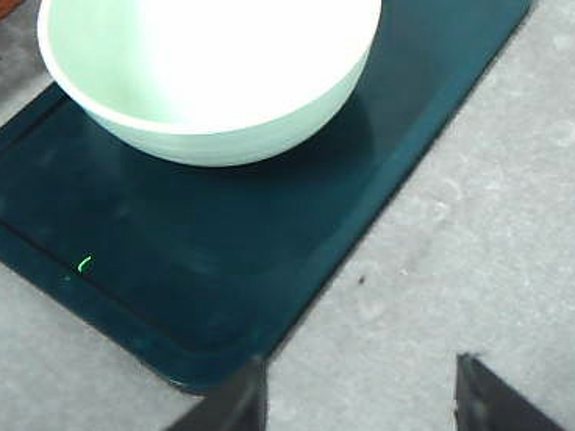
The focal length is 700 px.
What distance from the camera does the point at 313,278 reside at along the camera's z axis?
28.1 centimetres

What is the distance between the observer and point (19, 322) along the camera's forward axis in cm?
29.1

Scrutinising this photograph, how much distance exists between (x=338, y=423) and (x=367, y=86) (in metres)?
0.157

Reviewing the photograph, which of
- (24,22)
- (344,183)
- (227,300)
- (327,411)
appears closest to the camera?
(327,411)

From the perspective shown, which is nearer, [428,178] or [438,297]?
[438,297]

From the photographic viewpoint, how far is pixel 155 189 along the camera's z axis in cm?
31.4

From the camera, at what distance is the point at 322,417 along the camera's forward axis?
260 mm

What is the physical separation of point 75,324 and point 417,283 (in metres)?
0.136

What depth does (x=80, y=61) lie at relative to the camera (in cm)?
29.5

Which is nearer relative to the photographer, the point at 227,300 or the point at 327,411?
the point at 327,411

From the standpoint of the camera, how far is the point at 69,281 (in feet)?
0.952

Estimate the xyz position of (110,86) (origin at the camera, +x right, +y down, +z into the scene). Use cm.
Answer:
(-7.4, -5.4, 30.6)

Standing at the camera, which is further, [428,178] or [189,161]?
[428,178]

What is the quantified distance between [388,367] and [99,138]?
16.7cm

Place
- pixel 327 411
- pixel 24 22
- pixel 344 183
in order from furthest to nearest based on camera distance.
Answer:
pixel 24 22 → pixel 344 183 → pixel 327 411

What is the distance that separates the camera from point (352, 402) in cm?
26.2

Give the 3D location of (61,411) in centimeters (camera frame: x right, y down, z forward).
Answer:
(-8.2, 7.2, 27.1)

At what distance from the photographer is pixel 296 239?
294mm

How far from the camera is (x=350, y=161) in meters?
0.311

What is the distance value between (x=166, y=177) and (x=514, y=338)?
16.2cm

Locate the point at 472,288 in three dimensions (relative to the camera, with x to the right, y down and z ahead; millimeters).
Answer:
(74, 29, 279)

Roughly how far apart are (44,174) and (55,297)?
2.51 inches

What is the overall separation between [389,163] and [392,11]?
3.77 inches
